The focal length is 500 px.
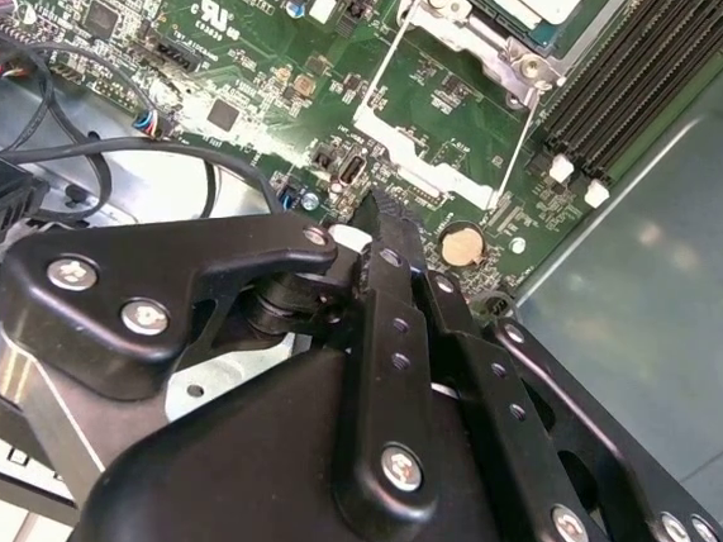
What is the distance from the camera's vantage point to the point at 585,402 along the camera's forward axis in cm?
10.9

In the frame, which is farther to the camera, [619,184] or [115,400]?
[619,184]

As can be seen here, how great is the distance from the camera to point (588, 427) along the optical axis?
0.102 meters

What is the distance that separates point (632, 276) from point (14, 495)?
0.867 feet

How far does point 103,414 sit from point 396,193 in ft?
0.594

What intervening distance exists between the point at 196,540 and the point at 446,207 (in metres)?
0.199

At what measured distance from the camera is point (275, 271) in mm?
104

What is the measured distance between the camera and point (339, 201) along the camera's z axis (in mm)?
232

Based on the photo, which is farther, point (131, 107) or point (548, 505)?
point (131, 107)

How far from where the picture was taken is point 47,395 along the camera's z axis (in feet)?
0.211

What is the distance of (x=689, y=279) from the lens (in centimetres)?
17.3

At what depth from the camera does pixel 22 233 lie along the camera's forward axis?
20.9cm

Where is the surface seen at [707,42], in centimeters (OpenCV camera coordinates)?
(13.7, -9.0, 19.7)

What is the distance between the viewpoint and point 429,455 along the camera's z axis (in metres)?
0.068

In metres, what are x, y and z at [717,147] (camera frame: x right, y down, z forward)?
(0.135, -0.047, 0.190)

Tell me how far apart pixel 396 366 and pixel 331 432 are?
0.059 ft

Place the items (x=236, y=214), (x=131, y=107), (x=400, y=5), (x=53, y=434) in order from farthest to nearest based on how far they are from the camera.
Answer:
(x=236, y=214), (x=131, y=107), (x=400, y=5), (x=53, y=434)

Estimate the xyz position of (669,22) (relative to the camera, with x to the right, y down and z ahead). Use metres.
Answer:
(0.119, -0.096, 0.192)

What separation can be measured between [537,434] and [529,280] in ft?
0.580

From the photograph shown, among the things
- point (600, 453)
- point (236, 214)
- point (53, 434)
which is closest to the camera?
point (53, 434)

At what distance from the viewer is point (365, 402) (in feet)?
0.232

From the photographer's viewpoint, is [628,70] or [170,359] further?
[628,70]

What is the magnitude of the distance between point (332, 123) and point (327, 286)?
11.9 centimetres
